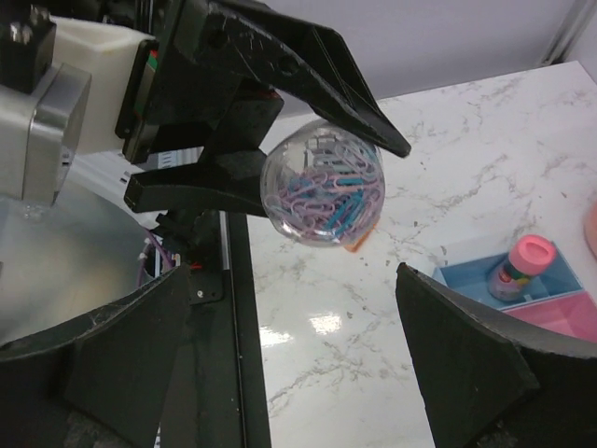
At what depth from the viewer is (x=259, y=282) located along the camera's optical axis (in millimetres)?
592

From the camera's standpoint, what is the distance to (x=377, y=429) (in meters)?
0.477

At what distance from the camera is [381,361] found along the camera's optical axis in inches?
20.26

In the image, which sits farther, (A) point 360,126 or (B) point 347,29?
(B) point 347,29

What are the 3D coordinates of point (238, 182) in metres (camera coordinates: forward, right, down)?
(0.214, -0.034, -0.025)

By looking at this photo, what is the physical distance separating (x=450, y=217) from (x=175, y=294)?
56.0 centimetres

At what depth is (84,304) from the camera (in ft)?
2.003

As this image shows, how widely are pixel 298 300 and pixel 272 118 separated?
0.384 m

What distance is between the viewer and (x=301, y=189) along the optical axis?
175mm

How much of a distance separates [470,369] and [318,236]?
103 millimetres

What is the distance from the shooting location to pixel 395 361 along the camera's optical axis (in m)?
0.513

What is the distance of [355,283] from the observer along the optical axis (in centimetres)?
57.2

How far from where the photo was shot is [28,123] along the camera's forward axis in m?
0.112

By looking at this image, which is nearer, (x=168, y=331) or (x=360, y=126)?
(x=168, y=331)

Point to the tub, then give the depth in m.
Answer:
(322, 191), 0.173 m

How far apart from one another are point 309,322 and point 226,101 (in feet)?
1.393

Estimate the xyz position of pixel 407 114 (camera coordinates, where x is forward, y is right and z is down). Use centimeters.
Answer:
(71.6, 21.7, -21.8)

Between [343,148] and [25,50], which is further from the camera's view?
[343,148]
